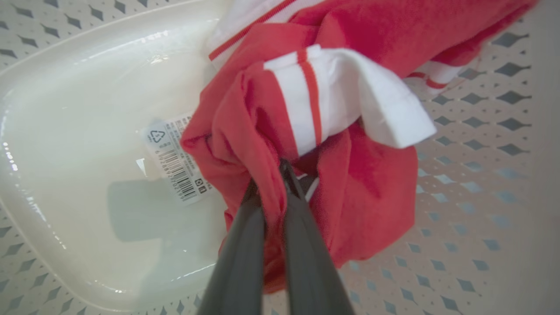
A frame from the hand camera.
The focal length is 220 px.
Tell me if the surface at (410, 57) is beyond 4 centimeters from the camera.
Yes
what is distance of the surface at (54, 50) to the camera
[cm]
It's 11.3 centimeters away.
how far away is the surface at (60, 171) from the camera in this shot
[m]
0.134 meters or so.
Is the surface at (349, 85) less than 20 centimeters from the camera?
Yes
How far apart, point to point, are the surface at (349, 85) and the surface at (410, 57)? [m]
Close to 0.042 meters.
